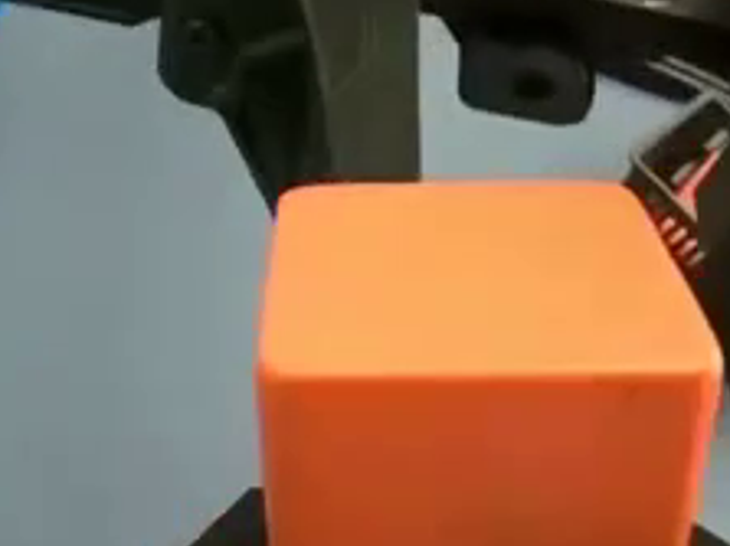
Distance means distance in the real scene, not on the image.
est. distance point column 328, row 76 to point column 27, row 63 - 0.340 m
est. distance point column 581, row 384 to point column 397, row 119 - 0.048 m
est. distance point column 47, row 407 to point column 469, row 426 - 0.284 m
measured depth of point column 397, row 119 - 0.110 m
